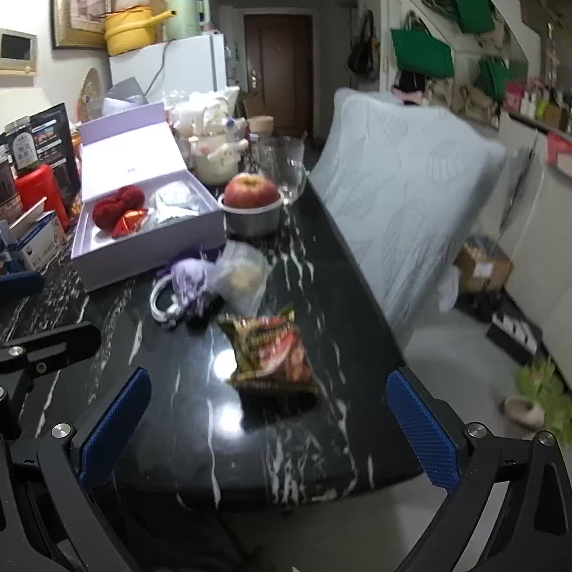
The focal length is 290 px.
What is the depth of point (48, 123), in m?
0.431
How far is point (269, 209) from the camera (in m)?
0.381
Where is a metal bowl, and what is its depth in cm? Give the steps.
Position in the image: (242, 222)
Endpoints: (225, 216), (280, 215)
Apparent span = sqrt((280 - 225)**2 + (216 - 215)**2) = 55 px
Actual span ~ 7.8 cm
Distance from the camera = focal length * actual span / apparent span = 290 * 7.8 / 55 = 41.1 cm
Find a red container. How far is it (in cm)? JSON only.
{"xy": [39, 184], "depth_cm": 40.2}
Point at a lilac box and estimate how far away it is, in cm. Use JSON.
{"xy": [130, 146], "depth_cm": 54.9}
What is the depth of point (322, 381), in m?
0.245
